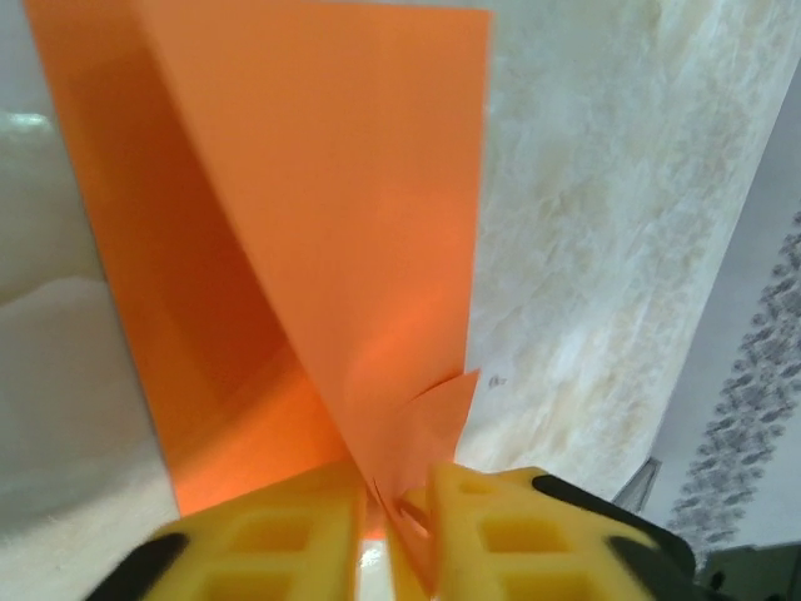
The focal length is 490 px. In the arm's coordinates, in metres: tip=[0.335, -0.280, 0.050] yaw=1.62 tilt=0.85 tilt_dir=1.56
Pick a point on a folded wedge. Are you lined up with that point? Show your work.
Folded wedge: at (337, 226)
Going straight down, the gripper lands at: (294, 412)
Offset right in the image ≈ 0.017 m
Offset up in the image ≈ 0.039 m
Image right, in the arm's axes = (cos(yaw), sin(yaw)) = (cos(1.62), sin(1.62)) = (-0.049, 0.999)
Image up, in the arm's axes = (-sin(yaw), cos(yaw)) = (-0.999, -0.049)
Move = offset right × image right + offset up × image up = 0.017 × (-0.049, 0.999) + 0.039 × (-0.999, -0.049) = (-0.040, 0.015) m
Goal = tip + move = (0.335, -0.280) + (-0.040, 0.015) = (0.295, -0.265) m
Length of the move = √((-0.040)² + 0.015²) = 0.043 m
Lined up (within 0.02 m)? 0.043 ≥ 0.02, so no
